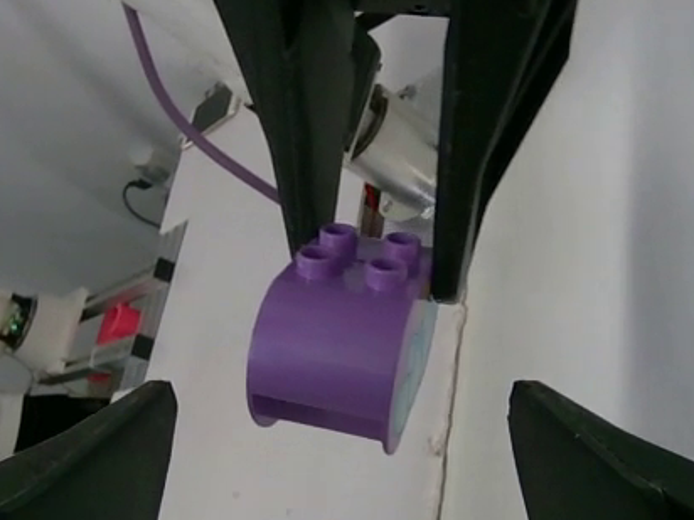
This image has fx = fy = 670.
depth at pixel 654,212: 36.9 cm
pixel 5,323 camera range: 101.1 cm
extra camera distance pixel 189,382 compared to pixel 590,419: 60.3 cm
